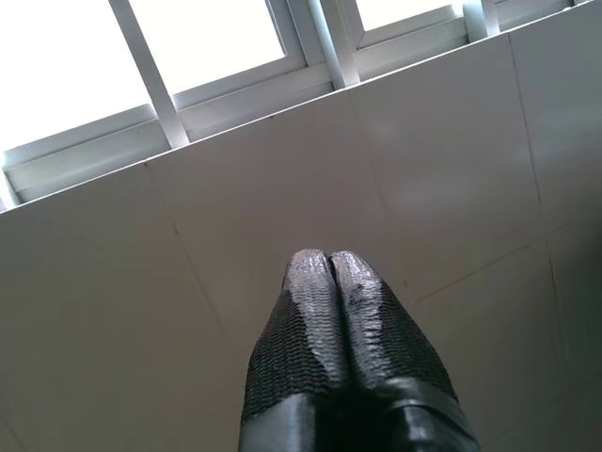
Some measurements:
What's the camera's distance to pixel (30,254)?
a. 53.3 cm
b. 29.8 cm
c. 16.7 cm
b.

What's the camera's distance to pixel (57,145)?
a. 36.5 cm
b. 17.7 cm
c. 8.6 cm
a.

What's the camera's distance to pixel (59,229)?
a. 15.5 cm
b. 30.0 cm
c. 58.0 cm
b.

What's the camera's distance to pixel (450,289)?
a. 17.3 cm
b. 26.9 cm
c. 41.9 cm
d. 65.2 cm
c.

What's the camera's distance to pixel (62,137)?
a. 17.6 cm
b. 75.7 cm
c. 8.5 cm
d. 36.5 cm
d.

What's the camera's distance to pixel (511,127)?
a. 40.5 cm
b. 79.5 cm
a.

